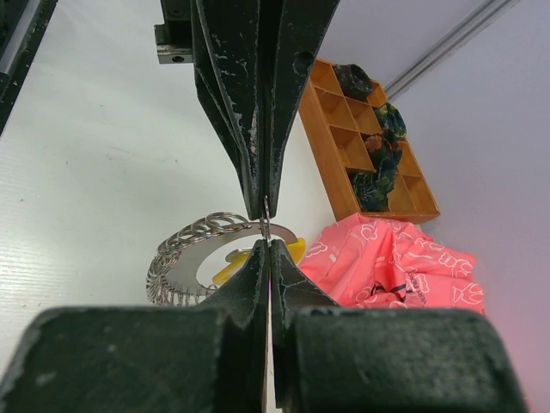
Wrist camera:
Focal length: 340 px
The z-distance from the camera to the point at (85,210) is 0.34 m.
From the point at (85,210) to the point at (337,219) it is 0.37 m.
Of the point at (337,219) and the point at (125,64), the camera is farther from the point at (337,219).
From the viewpoint of this photo, the point at (278,175) is 0.16 m away.
The depth of the point at (518,124) is 0.60 m.
The camera sees the point at (125,193) at a depth of 0.37 m.
From the point at (125,193) to the point at (518,124) it is 0.66 m.
